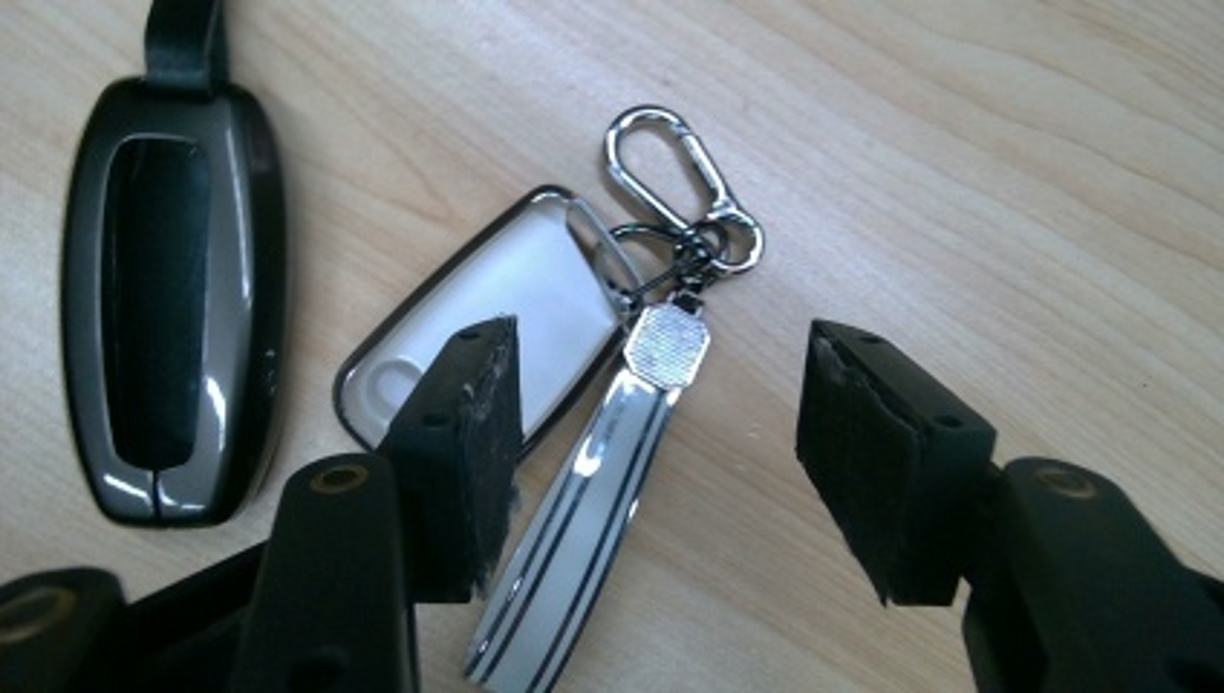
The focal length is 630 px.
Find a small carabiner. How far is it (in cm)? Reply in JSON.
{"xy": [728, 218], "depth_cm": 14.7}
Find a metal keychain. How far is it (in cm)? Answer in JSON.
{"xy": [547, 593], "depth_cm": 13.0}
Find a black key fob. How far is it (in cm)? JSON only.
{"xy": [177, 272], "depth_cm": 12.0}
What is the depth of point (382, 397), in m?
0.126
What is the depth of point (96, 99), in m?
0.131
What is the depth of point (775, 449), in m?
0.151
